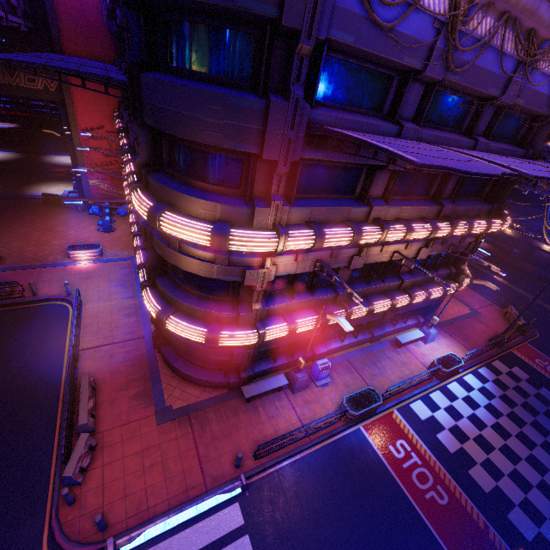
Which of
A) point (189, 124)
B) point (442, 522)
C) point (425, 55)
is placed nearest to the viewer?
point (189, 124)

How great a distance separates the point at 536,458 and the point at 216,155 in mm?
21648

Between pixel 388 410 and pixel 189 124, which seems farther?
pixel 388 410

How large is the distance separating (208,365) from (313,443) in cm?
635

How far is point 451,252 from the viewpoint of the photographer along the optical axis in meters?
18.5

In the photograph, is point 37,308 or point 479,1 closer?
point 479,1

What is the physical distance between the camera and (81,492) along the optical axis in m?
10.1

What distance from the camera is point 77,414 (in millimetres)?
12258

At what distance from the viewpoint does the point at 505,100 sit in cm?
1138

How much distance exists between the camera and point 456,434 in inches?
589

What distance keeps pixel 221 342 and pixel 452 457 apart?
43.0 ft

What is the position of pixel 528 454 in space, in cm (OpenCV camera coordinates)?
(1364, 962, 1477)

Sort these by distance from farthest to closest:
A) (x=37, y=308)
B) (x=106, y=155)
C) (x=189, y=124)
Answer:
(x=106, y=155), (x=37, y=308), (x=189, y=124)

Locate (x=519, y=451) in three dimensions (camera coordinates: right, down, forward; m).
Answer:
(13.15, 9.50, 14.79)

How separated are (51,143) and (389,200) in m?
54.8

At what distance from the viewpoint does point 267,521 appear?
34.6 feet

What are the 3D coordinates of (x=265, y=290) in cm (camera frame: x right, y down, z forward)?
(-41, 68, 1243)

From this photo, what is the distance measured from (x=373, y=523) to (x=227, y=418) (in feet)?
24.0

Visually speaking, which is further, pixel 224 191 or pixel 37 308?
pixel 37 308

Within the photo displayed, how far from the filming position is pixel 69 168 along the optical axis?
1439 inches

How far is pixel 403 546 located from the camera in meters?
10.7

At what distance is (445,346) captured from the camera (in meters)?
20.5

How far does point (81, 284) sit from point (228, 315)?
13736 millimetres
